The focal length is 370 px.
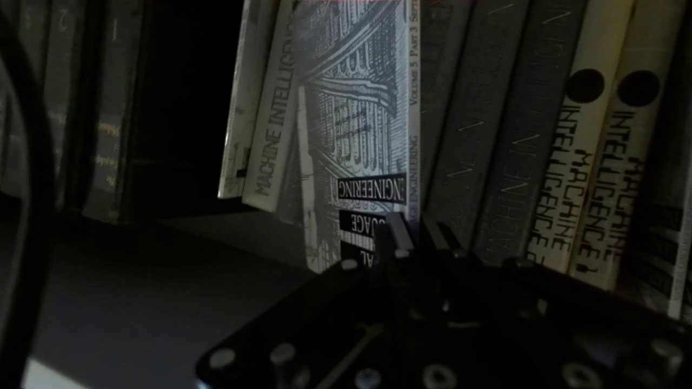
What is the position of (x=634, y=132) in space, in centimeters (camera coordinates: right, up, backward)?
(19.7, 4.1, -24.8)

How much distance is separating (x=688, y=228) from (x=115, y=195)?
0.41 metres

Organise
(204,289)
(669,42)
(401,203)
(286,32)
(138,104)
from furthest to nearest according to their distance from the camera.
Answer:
1. (204,289)
2. (286,32)
3. (138,104)
4. (669,42)
5. (401,203)

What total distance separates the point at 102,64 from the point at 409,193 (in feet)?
0.97

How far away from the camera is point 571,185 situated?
26.4cm

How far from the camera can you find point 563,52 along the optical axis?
0.858ft

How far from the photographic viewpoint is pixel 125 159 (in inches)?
12.23

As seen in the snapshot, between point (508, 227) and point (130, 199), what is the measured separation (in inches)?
12.25

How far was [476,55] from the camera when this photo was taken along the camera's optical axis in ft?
0.91

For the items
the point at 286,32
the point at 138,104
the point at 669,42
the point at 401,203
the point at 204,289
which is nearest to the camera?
the point at 401,203

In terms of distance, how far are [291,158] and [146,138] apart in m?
0.13

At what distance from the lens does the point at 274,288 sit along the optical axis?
432 mm

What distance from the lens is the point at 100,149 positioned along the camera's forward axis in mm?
317

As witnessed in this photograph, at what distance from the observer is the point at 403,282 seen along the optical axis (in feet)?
0.35

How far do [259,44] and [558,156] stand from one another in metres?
0.26

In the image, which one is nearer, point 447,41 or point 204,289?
point 447,41

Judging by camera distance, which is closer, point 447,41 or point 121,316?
point 447,41

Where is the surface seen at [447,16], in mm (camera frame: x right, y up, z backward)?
(80, 133, -276)

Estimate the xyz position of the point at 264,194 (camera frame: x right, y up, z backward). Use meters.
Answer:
(-0.071, 0.000, -0.344)

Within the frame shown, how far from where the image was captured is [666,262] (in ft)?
0.77

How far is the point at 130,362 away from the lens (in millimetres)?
258

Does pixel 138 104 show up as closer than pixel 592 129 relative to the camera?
No

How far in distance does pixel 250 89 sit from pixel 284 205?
10.8cm
